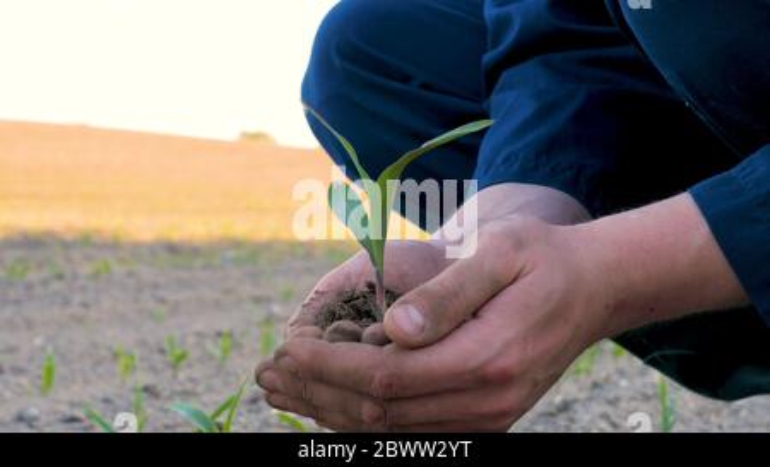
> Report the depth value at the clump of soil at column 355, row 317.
37.4 inches
